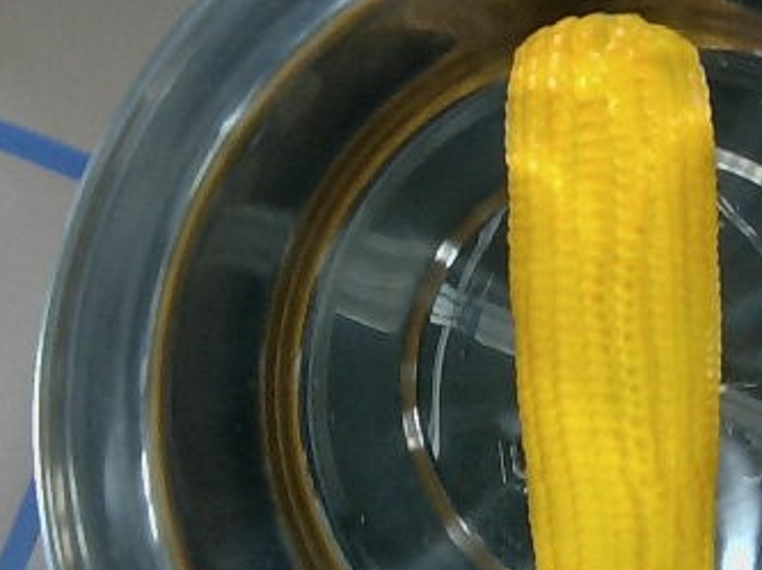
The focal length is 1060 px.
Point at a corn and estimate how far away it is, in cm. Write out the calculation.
Pixel: (609, 143)
Edge pixels: (521, 393), (717, 387)
Size in pixels = √((717 − 521)² + (393 − 387)²) = 196 px
Real size ≈ 4.5 cm
Distance from the camera = focal length × real size / size in pixels = 1060 × 4.5 / 196 = 24.3 cm
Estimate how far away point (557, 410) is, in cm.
23.8
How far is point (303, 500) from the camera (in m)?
0.268
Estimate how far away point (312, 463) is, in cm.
27.4
